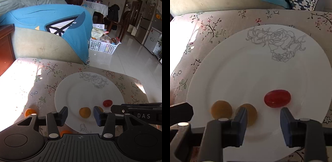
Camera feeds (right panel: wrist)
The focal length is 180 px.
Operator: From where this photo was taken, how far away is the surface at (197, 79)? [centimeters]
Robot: 27.8 cm
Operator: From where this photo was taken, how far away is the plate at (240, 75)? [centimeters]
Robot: 26.3 cm
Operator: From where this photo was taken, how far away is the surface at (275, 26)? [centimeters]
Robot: 26.8 cm
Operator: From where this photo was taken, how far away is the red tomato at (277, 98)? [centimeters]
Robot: 20.4 cm
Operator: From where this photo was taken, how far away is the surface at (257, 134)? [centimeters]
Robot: 20.8 cm
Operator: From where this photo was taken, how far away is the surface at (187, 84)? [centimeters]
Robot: 30.5 cm
